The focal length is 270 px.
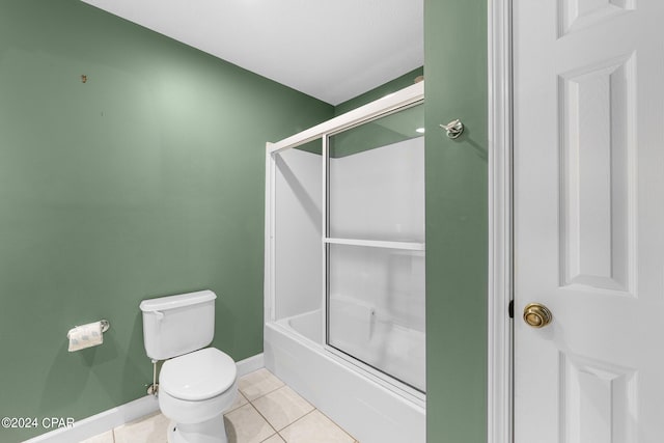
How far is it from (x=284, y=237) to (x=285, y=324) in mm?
744

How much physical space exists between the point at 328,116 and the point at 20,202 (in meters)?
2.37

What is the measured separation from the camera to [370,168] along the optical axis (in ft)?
6.19

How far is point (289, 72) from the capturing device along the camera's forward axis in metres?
2.26

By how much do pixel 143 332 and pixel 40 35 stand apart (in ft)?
5.83

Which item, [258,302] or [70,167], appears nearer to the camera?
[70,167]

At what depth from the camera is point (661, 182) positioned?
26.4 inches

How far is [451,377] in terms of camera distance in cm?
102

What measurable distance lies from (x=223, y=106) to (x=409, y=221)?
1645 mm

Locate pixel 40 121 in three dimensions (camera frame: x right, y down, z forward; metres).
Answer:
(-1.56, -0.54, 1.44)

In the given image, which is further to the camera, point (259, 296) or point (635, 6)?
point (259, 296)

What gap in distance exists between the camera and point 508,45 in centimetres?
89

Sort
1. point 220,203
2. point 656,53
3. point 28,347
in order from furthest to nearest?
1. point 220,203
2. point 28,347
3. point 656,53

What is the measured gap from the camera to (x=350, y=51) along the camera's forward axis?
199 centimetres

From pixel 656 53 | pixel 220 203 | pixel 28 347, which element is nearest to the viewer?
pixel 656 53

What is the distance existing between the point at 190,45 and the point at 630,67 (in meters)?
2.34

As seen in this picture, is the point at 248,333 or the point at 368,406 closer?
the point at 368,406

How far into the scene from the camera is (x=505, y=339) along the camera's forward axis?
35.1 inches

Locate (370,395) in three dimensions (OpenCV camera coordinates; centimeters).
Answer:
(21, 93, 144)

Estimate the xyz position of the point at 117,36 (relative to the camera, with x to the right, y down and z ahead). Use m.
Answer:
(-1.32, -1.14, 1.65)

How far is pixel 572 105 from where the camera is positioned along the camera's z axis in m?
0.80

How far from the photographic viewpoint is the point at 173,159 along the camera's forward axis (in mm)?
1859

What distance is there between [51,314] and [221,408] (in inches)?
42.2
